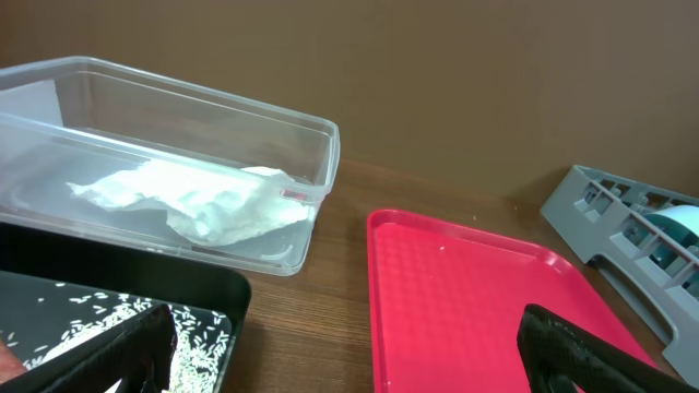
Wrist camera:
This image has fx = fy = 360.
Input: Tell me the distance from the camera to the red tray at (470, 295). No need to be exact. Use a full sentence.
Output: From the lens, the red tray at (470, 295) is about 0.39 meters away.
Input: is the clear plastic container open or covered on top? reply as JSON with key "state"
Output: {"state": "open"}
Input: Checking: how far is the point at (642, 193) from my camera right now? No need to be exact. Use a full sentence.
Output: The z-distance from the camera to the point at (642, 193) is 0.65 meters.
Input: At what distance from the camera does the point at (508, 140) appear? No need to be exact. Use a full sentence.
Output: From where the picture was taken, the point at (508, 140) is about 0.61 meters away.
Input: From the camera's point of view, is the point at (43, 86) more than 0.21 meters away? Yes or no?
Output: yes
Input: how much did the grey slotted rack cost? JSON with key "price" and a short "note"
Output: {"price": null, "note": "can't tell the price from a photo"}
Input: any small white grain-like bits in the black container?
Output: Yes, lots of them.
